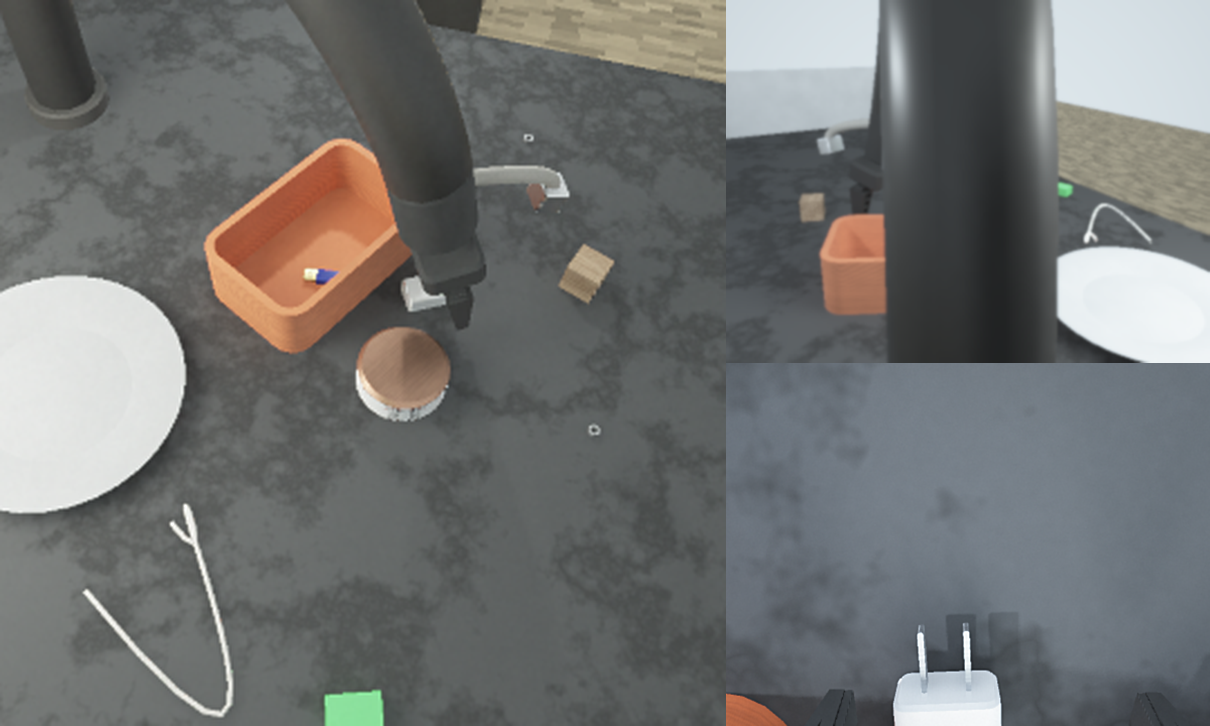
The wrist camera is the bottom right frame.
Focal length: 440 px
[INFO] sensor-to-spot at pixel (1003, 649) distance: 136 mm
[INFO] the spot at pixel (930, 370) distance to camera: 116 mm
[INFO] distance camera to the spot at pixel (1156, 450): 123 mm
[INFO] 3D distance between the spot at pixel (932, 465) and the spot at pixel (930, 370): 25 mm
